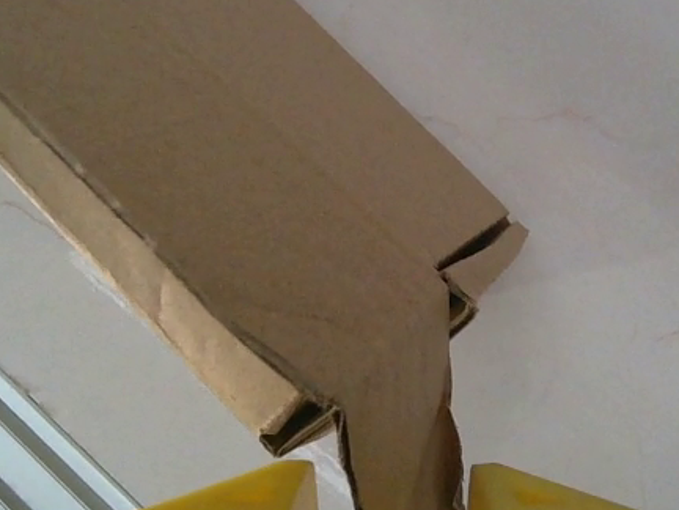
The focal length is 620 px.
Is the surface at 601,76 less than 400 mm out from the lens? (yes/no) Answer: yes
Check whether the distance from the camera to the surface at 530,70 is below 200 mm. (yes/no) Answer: no
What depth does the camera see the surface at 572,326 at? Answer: 257 mm
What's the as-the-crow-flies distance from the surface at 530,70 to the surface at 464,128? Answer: 38 mm
